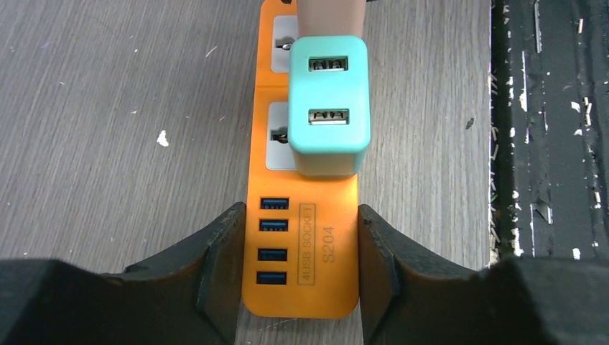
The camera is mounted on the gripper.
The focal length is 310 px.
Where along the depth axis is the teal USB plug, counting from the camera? roughly 9.4 cm
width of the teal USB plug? roughly 2.5 cm
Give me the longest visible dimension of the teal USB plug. roughly 4.8 cm
